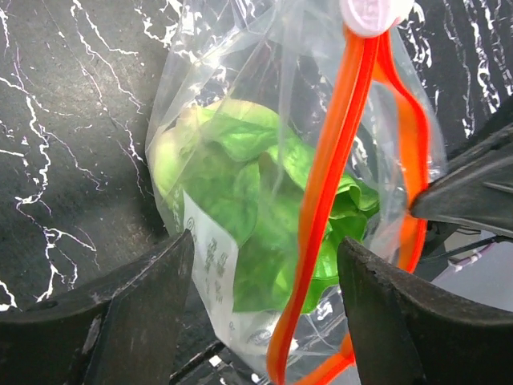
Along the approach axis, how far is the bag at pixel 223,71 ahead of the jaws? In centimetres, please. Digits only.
21
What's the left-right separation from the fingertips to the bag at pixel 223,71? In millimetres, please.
left: 40
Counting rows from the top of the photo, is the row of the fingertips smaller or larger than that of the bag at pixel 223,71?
larger
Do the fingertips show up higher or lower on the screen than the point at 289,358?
higher
